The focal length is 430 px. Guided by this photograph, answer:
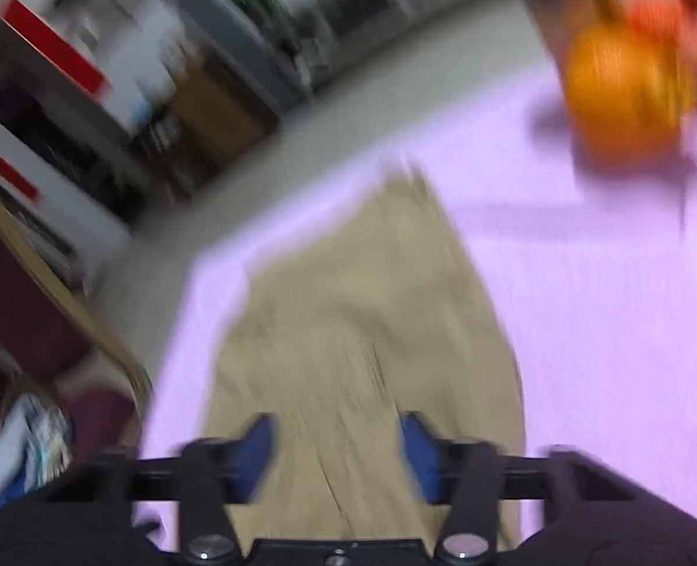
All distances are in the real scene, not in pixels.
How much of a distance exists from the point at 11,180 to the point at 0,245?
3388 millimetres

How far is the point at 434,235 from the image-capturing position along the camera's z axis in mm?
355

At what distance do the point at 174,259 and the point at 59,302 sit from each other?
1.787 metres

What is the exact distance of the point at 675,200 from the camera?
232mm

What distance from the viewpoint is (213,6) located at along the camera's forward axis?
5.961ft

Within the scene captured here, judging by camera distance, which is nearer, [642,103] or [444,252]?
[642,103]

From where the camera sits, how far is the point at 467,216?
1.182 ft

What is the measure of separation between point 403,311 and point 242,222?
1.626 metres

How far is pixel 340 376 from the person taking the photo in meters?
0.308

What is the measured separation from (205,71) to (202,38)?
0.238 metres

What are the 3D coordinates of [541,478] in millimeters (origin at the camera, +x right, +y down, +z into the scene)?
(39, 39, 75)

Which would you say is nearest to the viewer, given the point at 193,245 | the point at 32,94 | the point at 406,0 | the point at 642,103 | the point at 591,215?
the point at 642,103

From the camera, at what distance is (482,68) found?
1353 millimetres

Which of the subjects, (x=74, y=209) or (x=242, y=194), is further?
(x=74, y=209)

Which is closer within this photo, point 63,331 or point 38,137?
point 63,331

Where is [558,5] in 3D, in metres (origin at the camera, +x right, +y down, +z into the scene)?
(0.157, -0.213, 0.251)

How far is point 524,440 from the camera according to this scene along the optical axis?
0.218 metres

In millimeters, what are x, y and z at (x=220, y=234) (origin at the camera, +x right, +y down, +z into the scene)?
(-590, -230, 1948)

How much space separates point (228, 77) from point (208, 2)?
1.467 feet

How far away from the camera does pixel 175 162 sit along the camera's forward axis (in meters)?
2.367

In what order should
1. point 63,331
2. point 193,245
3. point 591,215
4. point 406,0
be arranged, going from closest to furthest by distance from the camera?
point 591,215, point 63,331, point 406,0, point 193,245

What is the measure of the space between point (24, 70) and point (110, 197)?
1.565 metres

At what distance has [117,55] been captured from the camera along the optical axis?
83.49 inches
